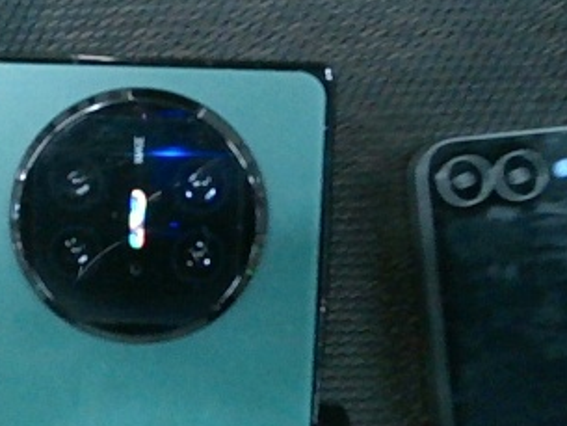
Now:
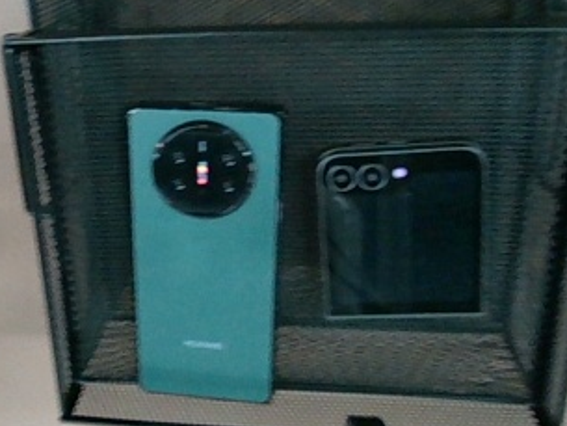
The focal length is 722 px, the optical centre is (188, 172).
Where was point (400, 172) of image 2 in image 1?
out of view
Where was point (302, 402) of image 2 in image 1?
out of view
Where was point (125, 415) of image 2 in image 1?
out of view
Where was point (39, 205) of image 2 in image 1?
out of view
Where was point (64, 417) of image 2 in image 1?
out of view
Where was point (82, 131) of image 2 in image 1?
out of view
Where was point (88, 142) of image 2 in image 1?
out of view
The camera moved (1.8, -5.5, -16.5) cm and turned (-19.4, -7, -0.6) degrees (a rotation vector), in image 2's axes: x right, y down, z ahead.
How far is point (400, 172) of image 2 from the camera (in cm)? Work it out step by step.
Same point in image 1: out of view, so can't triangulate
Depth: about 31.4 cm
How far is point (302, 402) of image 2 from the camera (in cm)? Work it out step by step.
Same point in image 1: out of view, so can't triangulate
Depth: about 37.0 cm
